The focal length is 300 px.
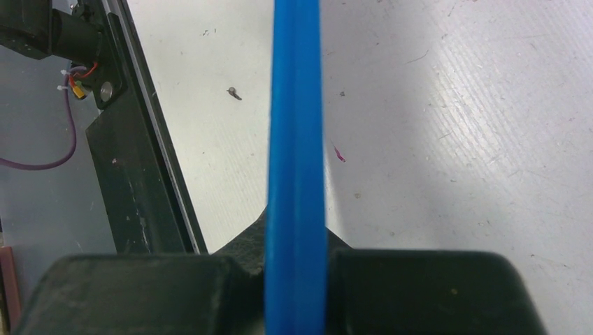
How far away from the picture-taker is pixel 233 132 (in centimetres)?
34.3

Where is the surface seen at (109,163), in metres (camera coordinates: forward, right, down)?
(0.455, -0.279, -0.005)

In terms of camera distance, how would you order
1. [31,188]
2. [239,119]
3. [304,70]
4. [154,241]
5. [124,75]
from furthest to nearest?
[31,188] > [124,75] > [154,241] > [239,119] > [304,70]

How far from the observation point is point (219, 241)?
34.8cm

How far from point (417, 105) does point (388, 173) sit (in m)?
0.061

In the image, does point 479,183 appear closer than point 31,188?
Yes

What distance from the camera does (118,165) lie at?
0.443m

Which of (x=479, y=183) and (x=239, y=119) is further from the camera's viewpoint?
(x=239, y=119)

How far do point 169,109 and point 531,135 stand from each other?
38.3 centimetres

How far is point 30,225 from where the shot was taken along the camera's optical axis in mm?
586

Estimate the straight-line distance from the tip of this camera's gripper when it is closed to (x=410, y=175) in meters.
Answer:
0.142

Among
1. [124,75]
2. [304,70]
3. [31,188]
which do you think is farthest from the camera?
[31,188]

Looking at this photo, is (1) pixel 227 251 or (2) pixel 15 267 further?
(2) pixel 15 267

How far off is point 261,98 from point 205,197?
0.446ft

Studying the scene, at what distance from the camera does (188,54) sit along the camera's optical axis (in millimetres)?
382

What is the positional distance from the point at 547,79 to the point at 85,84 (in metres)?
0.588

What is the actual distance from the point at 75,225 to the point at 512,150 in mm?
605

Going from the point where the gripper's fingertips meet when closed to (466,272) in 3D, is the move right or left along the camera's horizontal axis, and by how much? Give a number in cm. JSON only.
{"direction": "right", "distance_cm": 2.2}

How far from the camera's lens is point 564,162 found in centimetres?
20.3

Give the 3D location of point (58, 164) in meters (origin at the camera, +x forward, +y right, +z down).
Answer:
(0.531, -0.417, -0.005)

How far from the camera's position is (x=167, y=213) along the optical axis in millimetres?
391

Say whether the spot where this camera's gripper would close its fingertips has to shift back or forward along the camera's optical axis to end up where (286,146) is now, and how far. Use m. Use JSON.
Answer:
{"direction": "back", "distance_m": 0.088}

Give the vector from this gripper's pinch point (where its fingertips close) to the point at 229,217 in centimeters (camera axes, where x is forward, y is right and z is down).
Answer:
(19.3, -7.0, 3.9)

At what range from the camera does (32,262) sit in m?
0.577

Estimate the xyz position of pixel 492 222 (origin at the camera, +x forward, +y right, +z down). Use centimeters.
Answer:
(22.2, 14.7, 4.1)

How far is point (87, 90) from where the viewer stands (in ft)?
1.605

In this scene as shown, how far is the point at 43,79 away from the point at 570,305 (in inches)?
31.74
